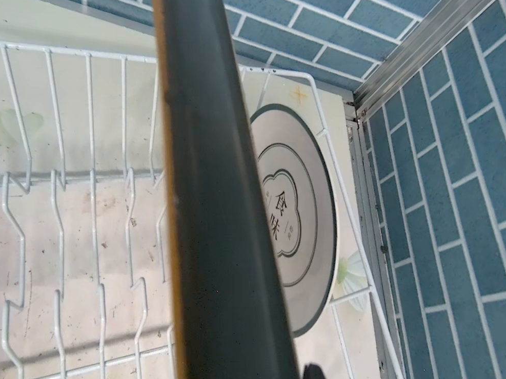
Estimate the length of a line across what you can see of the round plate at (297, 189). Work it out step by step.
Real size ≈ 14.7 cm
Edge pixels: (281, 105), (319, 314)
Apparent size = √((319 - 281)² + (314 - 105)²) = 212 px
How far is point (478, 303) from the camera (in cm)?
37.6
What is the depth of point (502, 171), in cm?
37.3
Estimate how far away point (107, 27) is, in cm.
40.9
